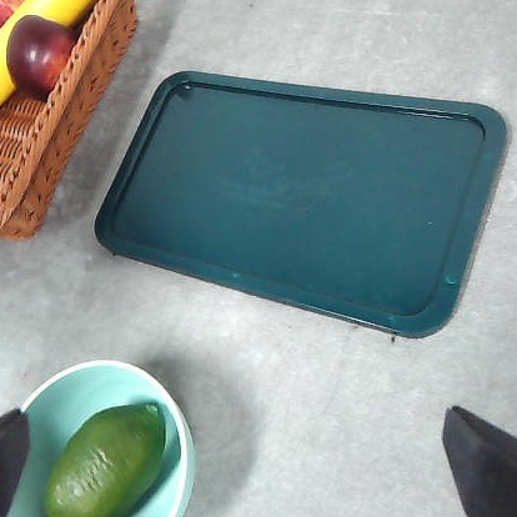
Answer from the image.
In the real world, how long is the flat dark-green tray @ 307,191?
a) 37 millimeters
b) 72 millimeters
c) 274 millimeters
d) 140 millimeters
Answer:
c
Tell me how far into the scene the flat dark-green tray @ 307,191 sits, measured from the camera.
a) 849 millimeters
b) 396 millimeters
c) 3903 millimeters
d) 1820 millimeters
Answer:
b
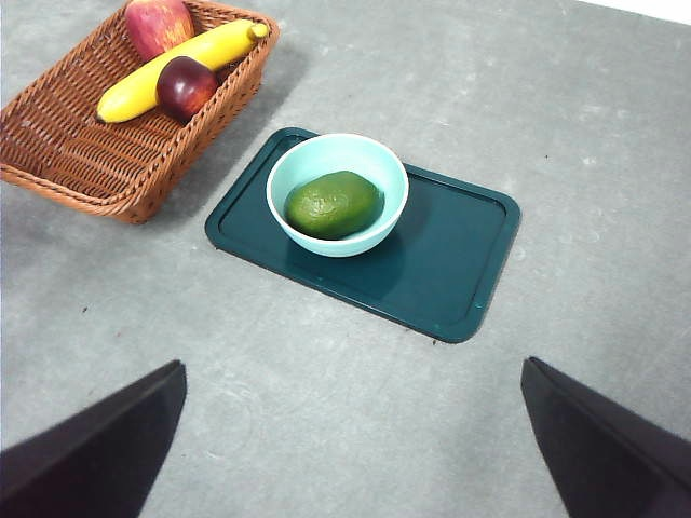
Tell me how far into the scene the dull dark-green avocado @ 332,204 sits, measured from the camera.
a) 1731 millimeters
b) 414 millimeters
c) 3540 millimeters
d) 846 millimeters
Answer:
b
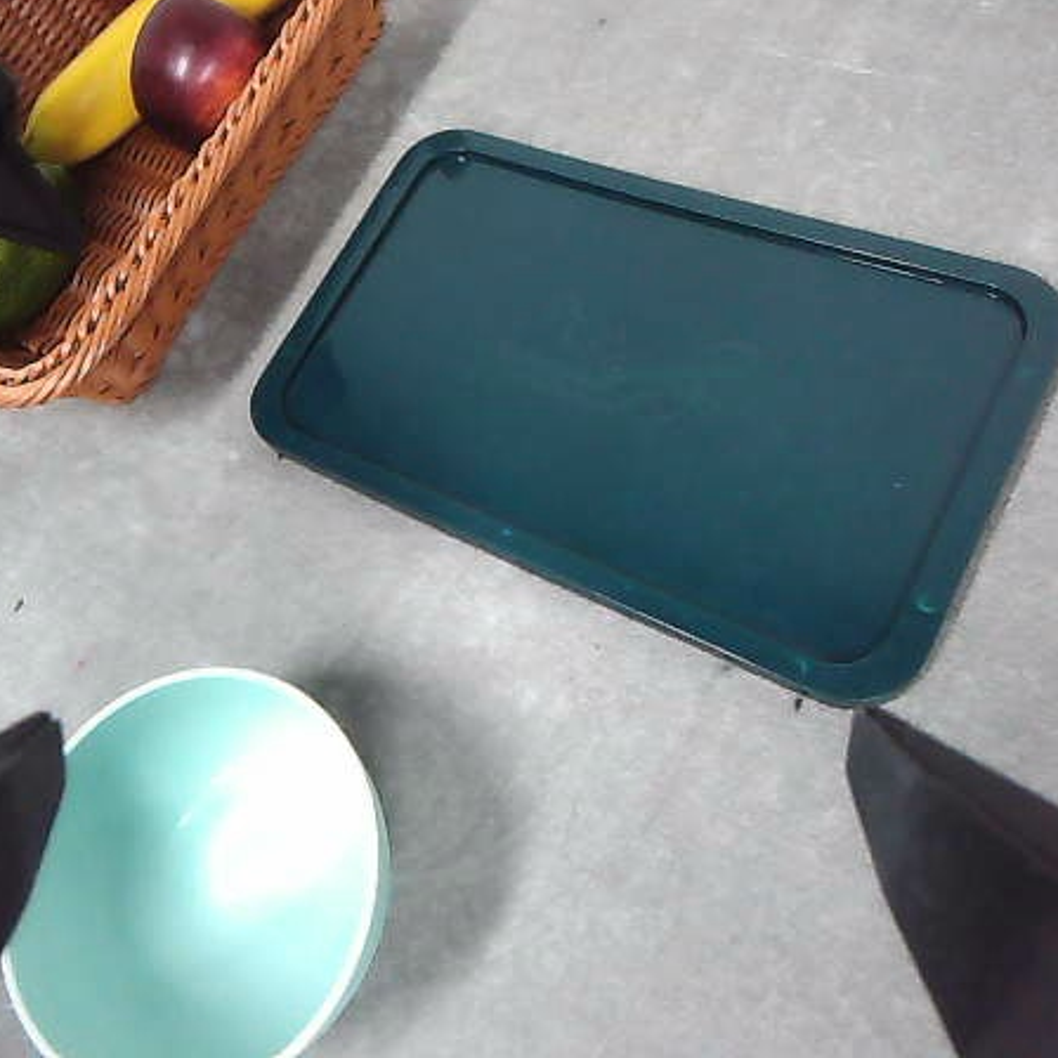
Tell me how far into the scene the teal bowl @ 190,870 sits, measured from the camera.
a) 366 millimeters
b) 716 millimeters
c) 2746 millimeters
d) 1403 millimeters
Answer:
a
